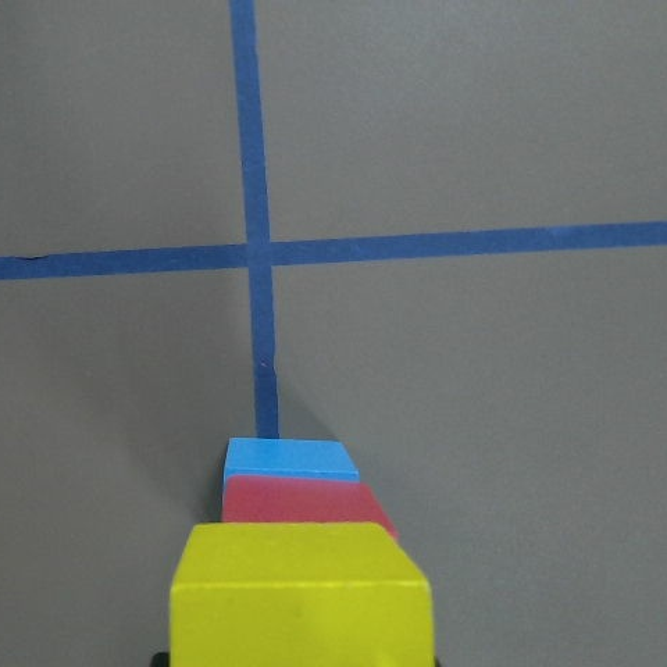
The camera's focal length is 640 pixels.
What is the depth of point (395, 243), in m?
0.272
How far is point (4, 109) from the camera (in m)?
0.271
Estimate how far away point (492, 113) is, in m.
0.267
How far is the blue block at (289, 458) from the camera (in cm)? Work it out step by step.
Actual span ≈ 4.8 cm
Edges: (225, 460), (349, 458)
Apparent span = √((349 - 225)² + (460 - 458)²) = 124 px
Distance from the camera = focal length · actual span / apparent span = 640 · 4.8 / 124 = 24.8 cm
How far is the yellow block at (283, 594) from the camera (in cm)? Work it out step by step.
Actual span ≈ 5.3 cm
Edges: (171, 594), (430, 594)
Apparent span = 430 - 171 = 259 px
Distance from the camera = focal length · actual span / apparent span = 640 · 5.3 / 259 = 13.1 cm
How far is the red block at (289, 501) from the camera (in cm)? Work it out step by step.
Actual span ≈ 5.0 cm
Edges: (223, 495), (382, 511)
Apparent span = √((382 - 223)² + (511 - 495)²) = 160 px
Distance from the camera = focal length · actual span / apparent span = 640 · 5.0 / 160 = 20.0 cm
